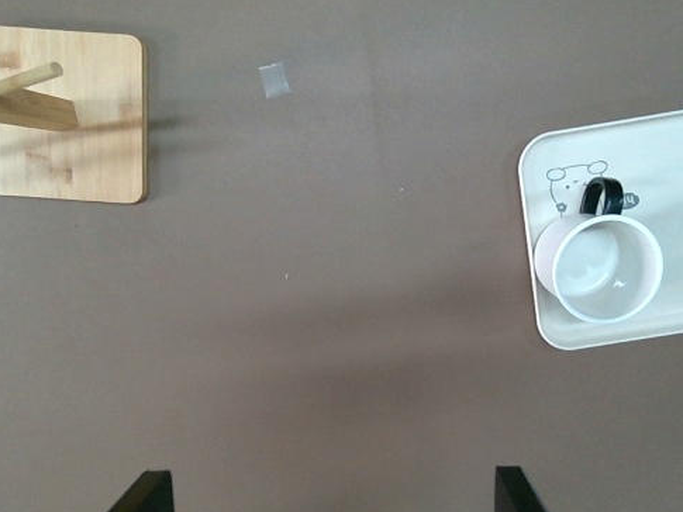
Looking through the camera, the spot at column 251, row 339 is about 57 cm away.
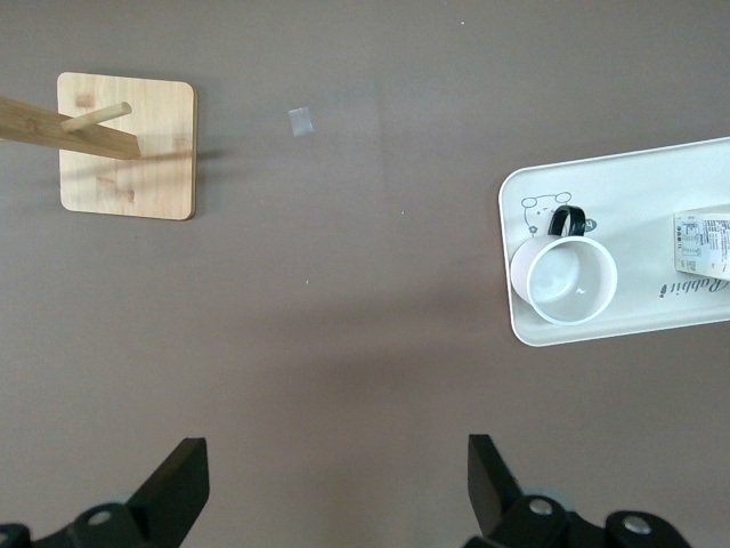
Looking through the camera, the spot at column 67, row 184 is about 52 cm away.
